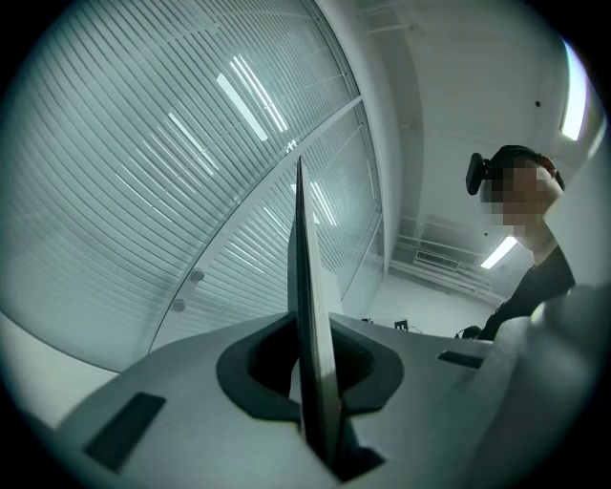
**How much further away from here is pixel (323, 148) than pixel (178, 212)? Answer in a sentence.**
Pixel (323, 148) sits deeper in the scene than pixel (178, 212), by 321mm.

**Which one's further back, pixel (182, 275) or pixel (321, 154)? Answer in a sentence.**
Between pixel (182, 275) and pixel (321, 154), the one lying at greater depth is pixel (321, 154).

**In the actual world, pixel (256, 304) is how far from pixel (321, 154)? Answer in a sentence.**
Between pixel (256, 304) and pixel (321, 154), the distance is 722mm.

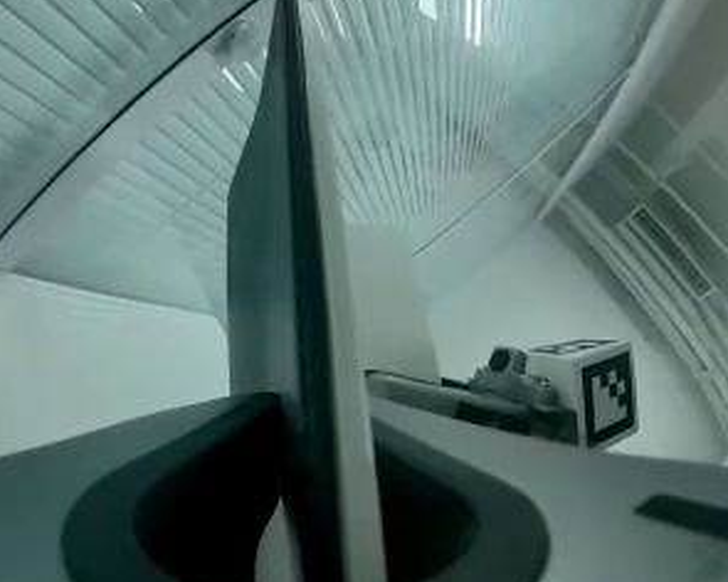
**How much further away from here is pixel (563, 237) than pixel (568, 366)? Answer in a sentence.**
Pixel (563, 237) sits deeper in the scene than pixel (568, 366), by 3732mm.

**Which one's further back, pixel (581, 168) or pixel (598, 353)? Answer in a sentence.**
Between pixel (581, 168) and pixel (598, 353), the one lying at greater depth is pixel (581, 168).

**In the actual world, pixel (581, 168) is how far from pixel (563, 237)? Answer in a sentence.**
Between pixel (581, 168) and pixel (563, 237), the distance is 1366mm.

